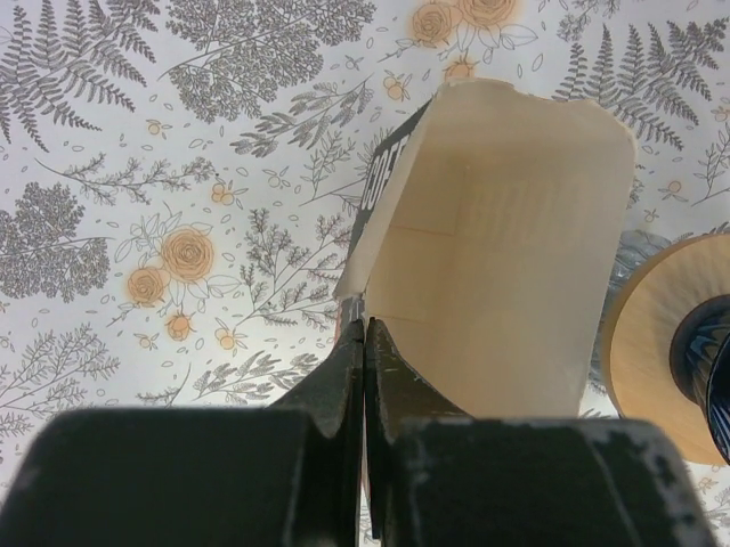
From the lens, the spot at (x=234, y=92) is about 31.5 centimeters away.
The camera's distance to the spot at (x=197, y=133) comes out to 31.9 centimeters.
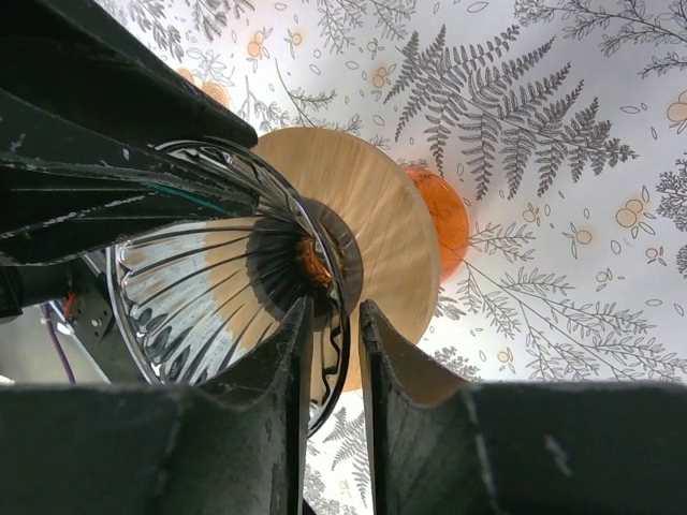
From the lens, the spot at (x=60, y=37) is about 11.1 centimeters away.
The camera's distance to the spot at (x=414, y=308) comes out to 16.6 centimeters.
